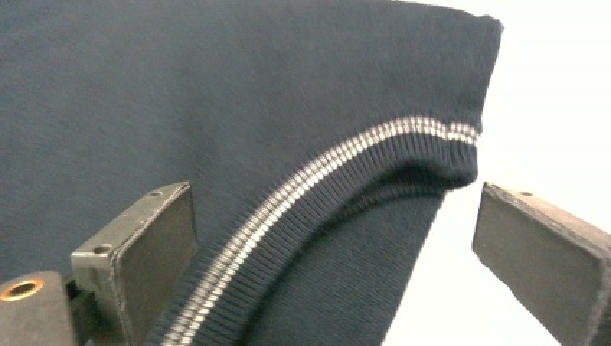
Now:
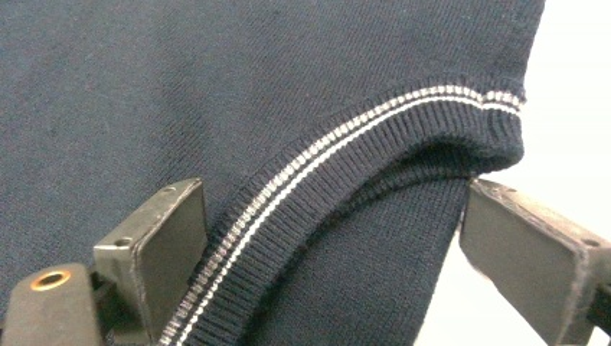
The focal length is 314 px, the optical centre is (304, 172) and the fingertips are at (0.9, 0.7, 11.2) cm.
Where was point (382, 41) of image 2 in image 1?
[367, 79]
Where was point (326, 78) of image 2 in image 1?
[319, 110]
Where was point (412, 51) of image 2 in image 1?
[391, 88]
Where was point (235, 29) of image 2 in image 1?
[243, 68]
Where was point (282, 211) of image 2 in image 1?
[282, 221]
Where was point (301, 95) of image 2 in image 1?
[299, 124]
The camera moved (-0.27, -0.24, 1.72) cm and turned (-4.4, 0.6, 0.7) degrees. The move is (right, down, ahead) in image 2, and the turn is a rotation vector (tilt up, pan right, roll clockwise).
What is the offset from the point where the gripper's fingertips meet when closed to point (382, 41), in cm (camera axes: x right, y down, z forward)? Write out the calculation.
Same point in image 1: (367, 79)
Lens distortion: small
With the camera's turn undone = (367, 79) rotated by (4.4, -0.6, -0.7) degrees = (364, 52)
Shift in x = 364 − 382 = -18 px
Pixels from centre = 364 − 304 = 60 px
Depth = (focal length × move right − pixels from centre × move ahead) / shift = (314 × (-0.27) − 60 × 1.72) / (-18) = (-84.78 − 103.2) / (-18) = -187.98 / (-18) = 10.4 cm
Right of the camera = (x − centre x) × depth / focal length = (382 − 304) × 10.4 / 314 = 2.6 cm
Down from the camera = (y − centre y) × depth / focal length = (41 − 172) × 10.4 / 314 = -4.3 cm
From the fingertips = (right, down, depth) − fingertips = (2.6, -4.3, 10.4) − (0.9, 0.7, 11.2) = (1.7, -5.0, -0.8) cm
Between the fingers? no
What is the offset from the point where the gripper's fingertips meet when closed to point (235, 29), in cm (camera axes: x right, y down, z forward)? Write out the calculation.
Same point in image 1: (243, 68)
Lens distortion: small
With the camera's turn undone = (243, 68) rotated by (4.4, -0.6, -0.7) degrees = (236, 41)
Shift in y = 41 − 29 = 12 px
Pixels from centre = 41 − 172 = -131 px
Depth = (focal length × move down − pixels from centre × move ahead) / shift = (314 × (-0.24) − (-131) × 1.72) / 12 = (-75.36 − (-225.32)) / 12 = 149.96 / 12 = 12.5 cm
Right of the camera = (x − centre x) × depth / focal length = (235 − 304) × 12.5 / 314 = -2.7 cm
Down from the camera = (y − centre y) × depth / focal length = (29 − 172) × 12.5 / 314 = -5.7 cm
From the fingertips = (right, down, depth) − fingertips = (-2.7, -5.7, 12.5) − (0.9, 0.7, 11.2) = (-3.6, -6.4, 1.3) cm
Between the fingers? no
